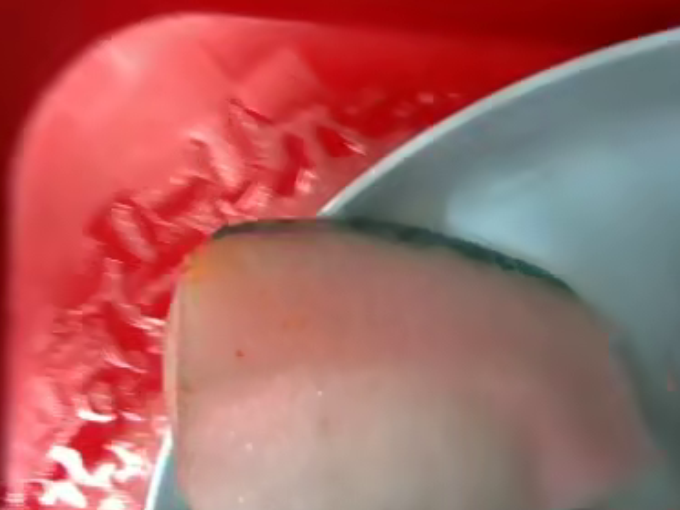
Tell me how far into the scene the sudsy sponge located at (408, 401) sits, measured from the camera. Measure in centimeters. 7.6 cm
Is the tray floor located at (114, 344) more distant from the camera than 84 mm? Yep
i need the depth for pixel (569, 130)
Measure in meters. 0.088 m
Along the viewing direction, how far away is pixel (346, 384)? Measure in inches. 2.9 in
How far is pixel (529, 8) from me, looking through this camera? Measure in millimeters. 90 mm
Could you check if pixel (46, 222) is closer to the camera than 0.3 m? Yep
